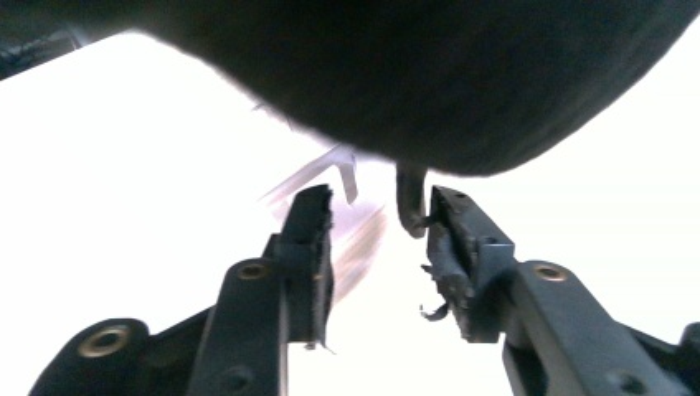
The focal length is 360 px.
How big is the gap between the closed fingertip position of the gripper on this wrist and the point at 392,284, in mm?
106

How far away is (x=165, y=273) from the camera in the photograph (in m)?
0.22

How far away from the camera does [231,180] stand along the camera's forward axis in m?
0.26

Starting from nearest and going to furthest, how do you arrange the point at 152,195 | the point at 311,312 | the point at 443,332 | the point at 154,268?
the point at 311,312 < the point at 443,332 < the point at 154,268 < the point at 152,195

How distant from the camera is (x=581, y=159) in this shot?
254mm

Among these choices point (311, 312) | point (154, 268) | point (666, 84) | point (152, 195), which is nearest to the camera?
point (311, 312)

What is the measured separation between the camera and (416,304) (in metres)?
0.20

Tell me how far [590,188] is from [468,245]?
0.682 ft

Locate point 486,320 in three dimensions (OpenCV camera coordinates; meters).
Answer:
(0.031, 0.028, 0.081)

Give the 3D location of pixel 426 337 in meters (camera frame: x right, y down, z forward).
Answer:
(0.042, 0.075, 0.190)

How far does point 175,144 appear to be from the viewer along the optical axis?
0.29m

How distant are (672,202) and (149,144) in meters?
0.38

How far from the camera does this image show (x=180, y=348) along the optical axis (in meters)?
0.06

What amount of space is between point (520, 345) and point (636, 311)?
6.70 inches

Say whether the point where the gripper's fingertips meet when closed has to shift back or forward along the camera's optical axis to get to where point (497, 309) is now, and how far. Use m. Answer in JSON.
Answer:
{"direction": "back", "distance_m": 0.033}

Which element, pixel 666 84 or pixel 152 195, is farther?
pixel 666 84

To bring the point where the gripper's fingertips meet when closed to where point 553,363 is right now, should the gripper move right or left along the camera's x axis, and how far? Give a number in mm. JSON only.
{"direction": "right", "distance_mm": 22}

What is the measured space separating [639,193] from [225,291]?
273 millimetres

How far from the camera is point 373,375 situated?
17.9 cm

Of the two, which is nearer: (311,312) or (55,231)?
(311,312)

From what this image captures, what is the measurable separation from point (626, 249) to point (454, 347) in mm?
122

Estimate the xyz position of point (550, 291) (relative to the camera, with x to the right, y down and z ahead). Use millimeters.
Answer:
(37, 17, 66)

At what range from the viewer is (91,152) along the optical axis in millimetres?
289

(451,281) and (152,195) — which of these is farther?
(152,195)

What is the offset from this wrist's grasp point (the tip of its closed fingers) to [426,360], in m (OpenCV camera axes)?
(0.030, 0.077, 0.070)

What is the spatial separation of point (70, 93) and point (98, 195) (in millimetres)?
153

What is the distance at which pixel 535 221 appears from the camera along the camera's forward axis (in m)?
0.23
